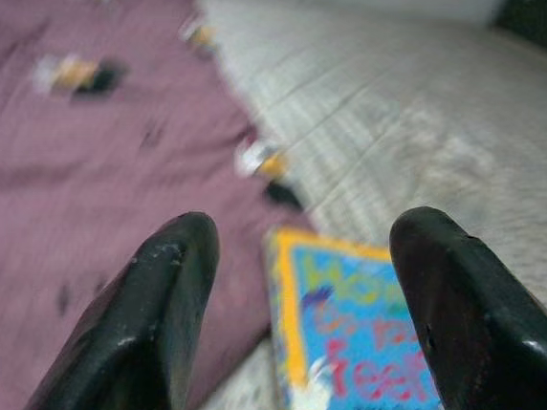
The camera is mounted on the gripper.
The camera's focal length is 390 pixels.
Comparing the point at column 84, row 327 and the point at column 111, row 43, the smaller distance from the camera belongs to the point at column 84, row 327.
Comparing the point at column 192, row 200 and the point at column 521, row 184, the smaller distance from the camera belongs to the point at column 192, row 200.
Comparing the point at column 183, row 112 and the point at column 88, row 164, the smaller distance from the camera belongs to the point at column 88, row 164.
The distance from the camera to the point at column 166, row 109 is 523 millimeters.
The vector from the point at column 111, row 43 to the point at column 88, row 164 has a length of 352 millimeters.
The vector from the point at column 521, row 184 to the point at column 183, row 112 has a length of 513 millimeters.
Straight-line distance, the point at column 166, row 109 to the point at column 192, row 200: 192 millimeters.
